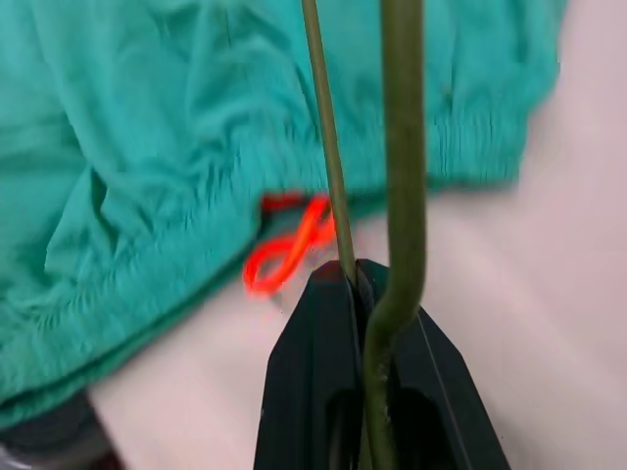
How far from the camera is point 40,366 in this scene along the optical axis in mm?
142

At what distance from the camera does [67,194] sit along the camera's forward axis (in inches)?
6.18

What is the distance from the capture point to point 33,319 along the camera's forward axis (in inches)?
5.72

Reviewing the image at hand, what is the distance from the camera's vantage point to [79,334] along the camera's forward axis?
0.14 meters

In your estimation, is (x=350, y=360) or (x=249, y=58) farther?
(x=249, y=58)

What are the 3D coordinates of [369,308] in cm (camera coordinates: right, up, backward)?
(1.2, -1.4, -7.5)

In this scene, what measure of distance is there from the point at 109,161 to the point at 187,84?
0.04 meters

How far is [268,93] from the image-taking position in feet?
0.51

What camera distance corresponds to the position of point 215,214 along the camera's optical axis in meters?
0.14

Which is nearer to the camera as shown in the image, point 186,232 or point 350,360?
point 350,360

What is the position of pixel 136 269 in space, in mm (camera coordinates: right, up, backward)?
(-64, -13, -144)

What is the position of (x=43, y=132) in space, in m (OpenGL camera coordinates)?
(-0.112, 0.043, -0.162)

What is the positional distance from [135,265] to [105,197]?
1.26 inches

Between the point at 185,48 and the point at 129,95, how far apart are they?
0.03 metres

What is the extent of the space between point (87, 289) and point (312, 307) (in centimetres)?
11.2

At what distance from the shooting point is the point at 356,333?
2.66 inches

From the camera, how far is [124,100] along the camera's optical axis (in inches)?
6.40

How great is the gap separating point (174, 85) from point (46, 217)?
0.07 metres

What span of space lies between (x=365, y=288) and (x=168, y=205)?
98 mm

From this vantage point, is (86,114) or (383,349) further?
(86,114)

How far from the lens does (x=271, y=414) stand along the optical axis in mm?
56
